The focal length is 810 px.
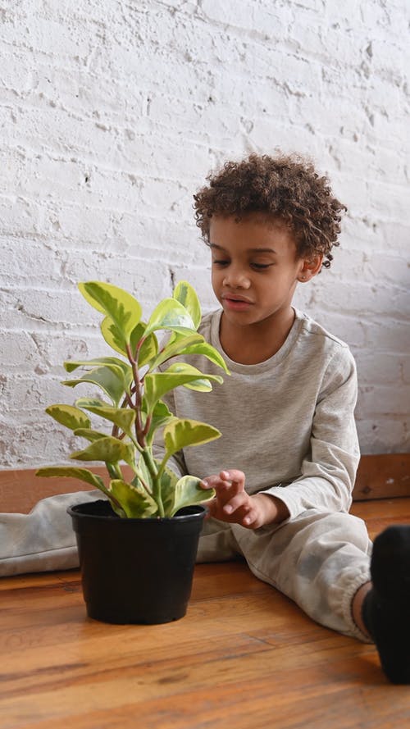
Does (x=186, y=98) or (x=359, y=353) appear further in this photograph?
(x=359, y=353)

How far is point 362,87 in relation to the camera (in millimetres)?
2158

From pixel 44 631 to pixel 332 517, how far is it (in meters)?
0.46

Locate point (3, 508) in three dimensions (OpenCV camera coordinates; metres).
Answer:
(-0.40, 0.29, 1.62)

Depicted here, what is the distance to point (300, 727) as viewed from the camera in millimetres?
784

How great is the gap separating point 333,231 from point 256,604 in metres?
0.71

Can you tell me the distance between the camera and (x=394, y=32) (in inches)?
87.1

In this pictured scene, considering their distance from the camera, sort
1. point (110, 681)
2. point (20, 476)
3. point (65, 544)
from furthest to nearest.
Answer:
point (20, 476) → point (65, 544) → point (110, 681)

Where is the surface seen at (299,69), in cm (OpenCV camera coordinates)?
(24, -73, 202)

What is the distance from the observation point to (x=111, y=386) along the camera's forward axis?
1.07 meters

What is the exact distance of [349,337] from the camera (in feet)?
7.09

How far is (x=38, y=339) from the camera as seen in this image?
1628 millimetres

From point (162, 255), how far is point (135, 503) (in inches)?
34.8

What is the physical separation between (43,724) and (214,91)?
1.47 m

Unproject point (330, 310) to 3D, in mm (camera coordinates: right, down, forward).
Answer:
(326, -141, 2119)

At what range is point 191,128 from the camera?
6.01 feet

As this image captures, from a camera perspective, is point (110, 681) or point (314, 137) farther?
point (314, 137)

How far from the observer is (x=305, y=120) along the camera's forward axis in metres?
2.04

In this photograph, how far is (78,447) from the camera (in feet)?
5.56

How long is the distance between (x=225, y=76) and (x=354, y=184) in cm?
48

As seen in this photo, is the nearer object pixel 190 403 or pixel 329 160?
pixel 190 403

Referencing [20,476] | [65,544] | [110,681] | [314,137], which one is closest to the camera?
[110,681]

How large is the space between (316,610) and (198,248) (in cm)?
97
